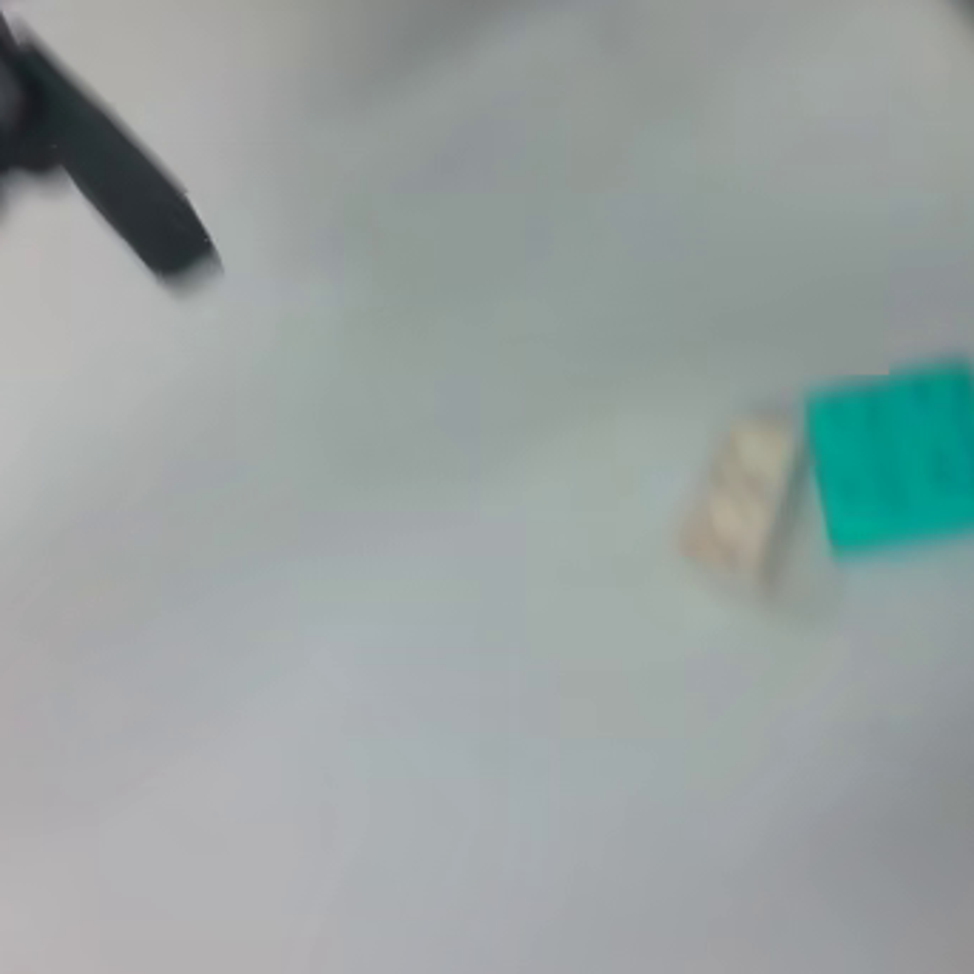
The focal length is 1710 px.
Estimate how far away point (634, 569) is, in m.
0.327
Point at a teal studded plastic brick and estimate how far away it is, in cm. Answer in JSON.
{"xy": [907, 447], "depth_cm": 31.3}
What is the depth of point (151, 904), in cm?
32.2
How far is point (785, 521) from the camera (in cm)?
32.3
